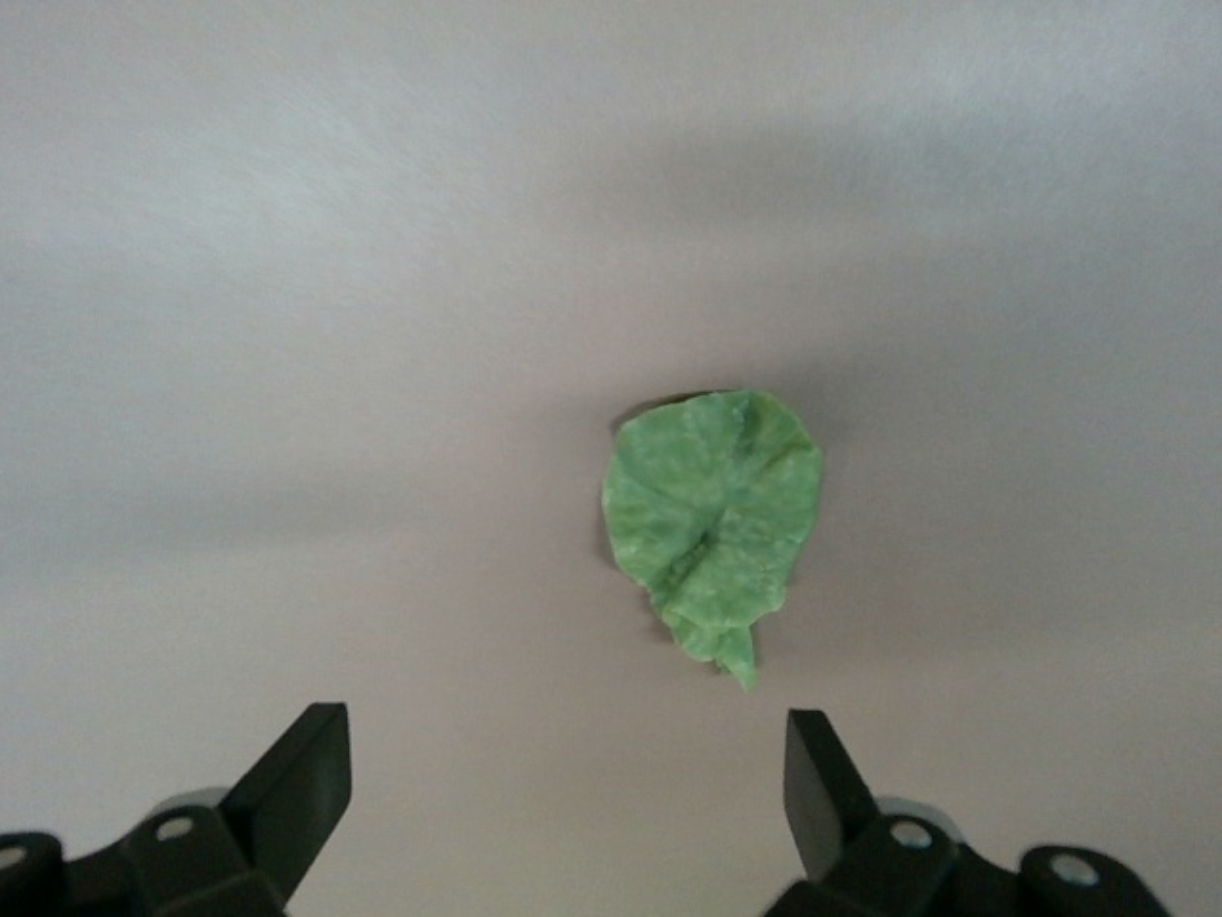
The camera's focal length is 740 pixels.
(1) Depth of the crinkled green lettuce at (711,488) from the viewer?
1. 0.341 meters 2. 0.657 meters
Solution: 1
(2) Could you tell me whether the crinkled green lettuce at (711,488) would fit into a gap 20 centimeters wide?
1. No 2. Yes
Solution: 2
